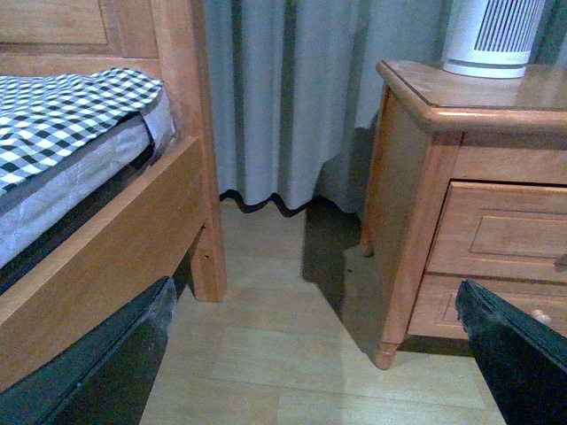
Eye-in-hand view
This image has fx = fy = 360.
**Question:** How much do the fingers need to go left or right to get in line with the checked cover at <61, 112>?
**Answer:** Left: 235 millimeters.

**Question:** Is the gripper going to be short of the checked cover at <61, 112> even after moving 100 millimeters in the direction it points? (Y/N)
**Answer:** Y.

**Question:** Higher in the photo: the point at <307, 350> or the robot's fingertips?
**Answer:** The robot's fingertips.

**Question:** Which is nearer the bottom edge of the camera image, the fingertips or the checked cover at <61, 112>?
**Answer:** The fingertips.

